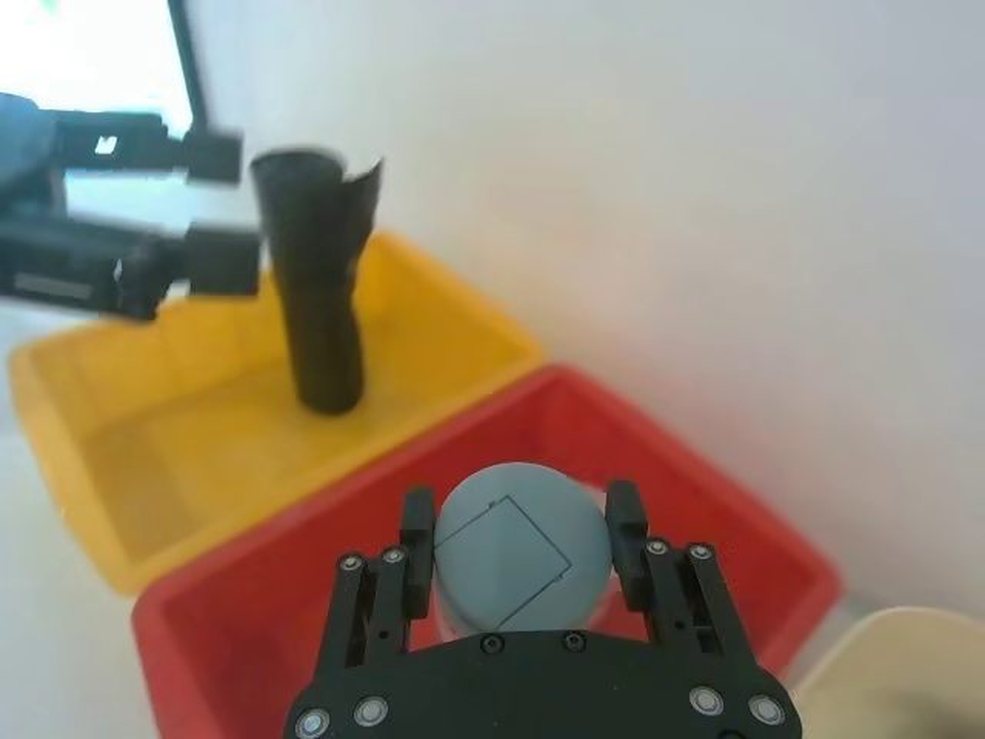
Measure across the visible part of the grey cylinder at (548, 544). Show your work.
True size ≈ 4.5 cm
Edge pixels: (435, 553), (610, 540)
Apparent size = √((610 - 435)² + (553 - 540)²) = 175 px
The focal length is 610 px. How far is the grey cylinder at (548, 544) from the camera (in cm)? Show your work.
Depth = focal length × true size / apparent size = 610 × 4.5 / 175 = 15.7 cm
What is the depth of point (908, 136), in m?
0.251
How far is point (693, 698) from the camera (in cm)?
10.0
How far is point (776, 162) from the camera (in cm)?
29.9
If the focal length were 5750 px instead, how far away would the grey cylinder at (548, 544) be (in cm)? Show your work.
Depth = focal length × true size / apparent size = 5750 × 4.5 / 175 = 147.9 cm
